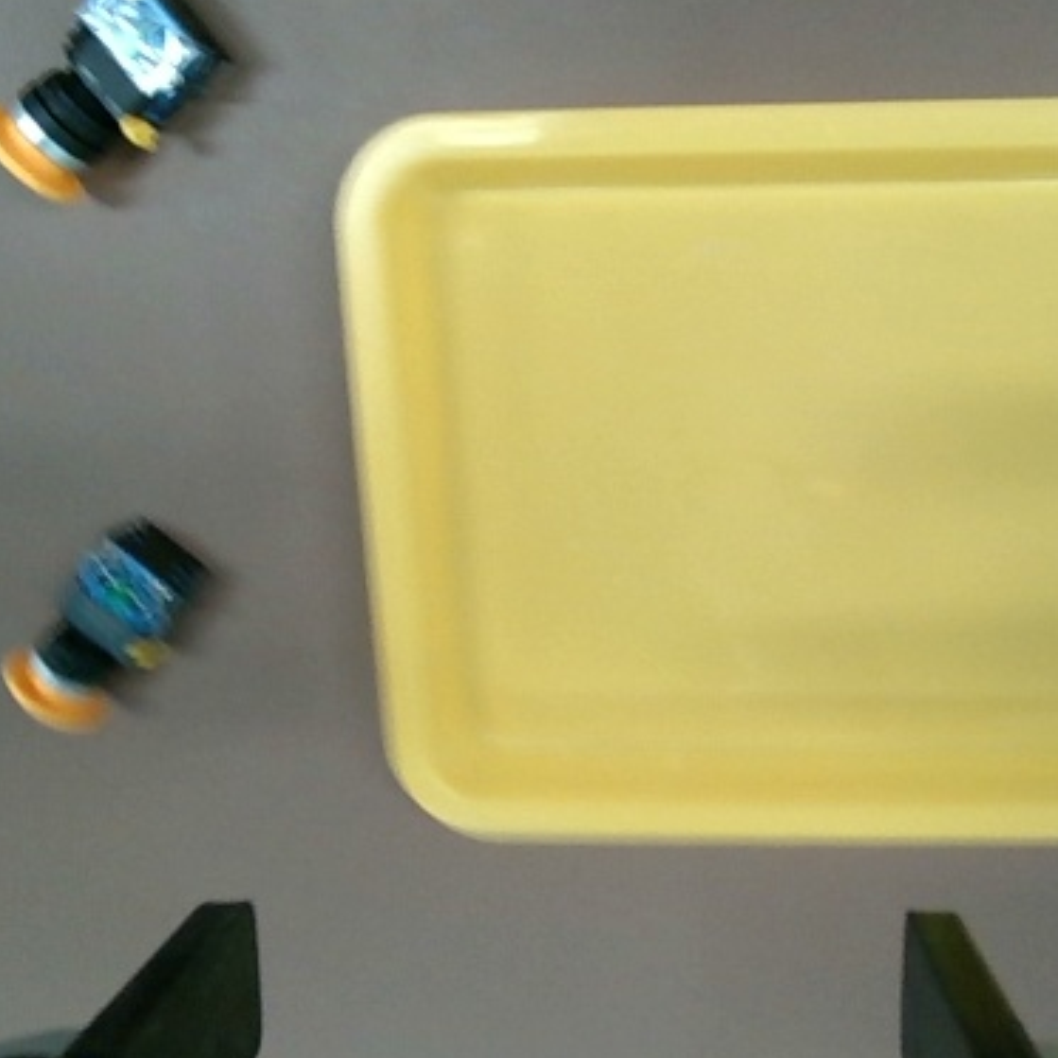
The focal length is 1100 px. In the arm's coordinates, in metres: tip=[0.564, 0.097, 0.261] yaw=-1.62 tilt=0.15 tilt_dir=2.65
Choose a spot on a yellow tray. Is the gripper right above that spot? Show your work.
Yellow tray: pixel (849, 466)
Where the gripper would land: (675, 518)
Error right in the picture ≈ 0.065 m
Error up in the picture ≈ 0.020 m
Picture right, in the arm's axes = (cos(yaw), sin(yaw)) = (cos(-1.62), sin(-1.62)) = (-0.049, -0.999)
Picture up, in the arm's axes = (-sin(yaw), cos(yaw)) = (0.999, -0.049)
Move = error right · picture right + error up · picture up = 0.065 · (-0.049, -0.999) + 0.020 · (0.999, -0.049) = (0.017, -0.066) m
New position = tip + move = (0.564, 0.097) + (0.017, -0.066) = (0.581, 0.031) m
Distance to move = √(0.017² + (-0.066)²) = 0.068 m
Lined up (within 0.02 m)? 0.068 ≥ 0.02, so no
